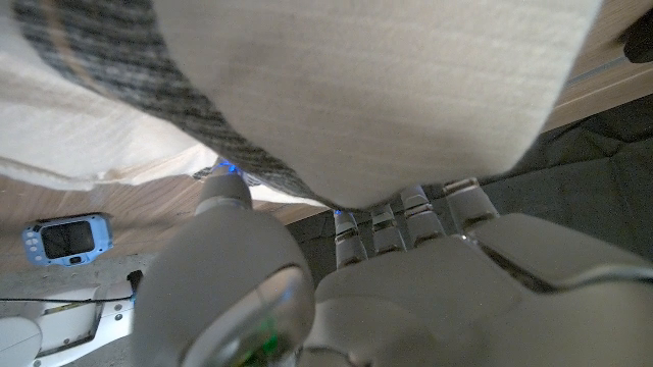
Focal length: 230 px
Which one is more distant from the lens: the spot at [297, 230] or the spot at [197, 109]? spot at [297, 230]
How far off is the cream-and-grey cloth seen at [337, 92] from whoever took this picture (mm)? No need to be exact. 64
Are the camera and the spot at [76, 249] separated by more than 500 millimetres? Reply YES or NO. NO
Tell me how far into the scene the spot at [243, 158] sits, measured from the camera. Report lengths in mm. No need to be exact. 87
Who is nearer to the camera, the spot at [586, 165] or the spot at [141, 128]? spot at [141, 128]
From this vantage point, how far off is the spot at [586, 113] (mm)? No need to be exact. 433
Distance of the spot at [297, 230] relative to the cream-and-grey cloth seen at [337, 92] (mm)? No need to be exact. 1003
